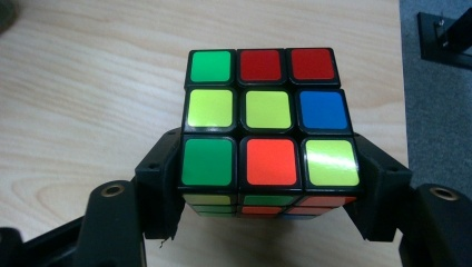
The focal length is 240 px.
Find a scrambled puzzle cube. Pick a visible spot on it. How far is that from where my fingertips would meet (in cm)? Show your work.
Where the fingertips would meet: pixel (254, 151), depth ≈ 11.2 cm
Scrambled puzzle cube: pixel (267, 122), depth ≈ 7.5 cm
Ahead = object depth − fingertip depth = 7.5 − 11.2 = -3.7 cm
Right of the fingertips ≈ 0.1 cm
Down from the fingertips ≈ -1.2 cm
Distance = √(ahead² + right² + down²) = √((-3.7)² + 0.1² + (-1.2)²) = 3.9 cm
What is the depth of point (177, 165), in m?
0.075
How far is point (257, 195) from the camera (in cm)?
6.8
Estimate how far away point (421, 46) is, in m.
1.051
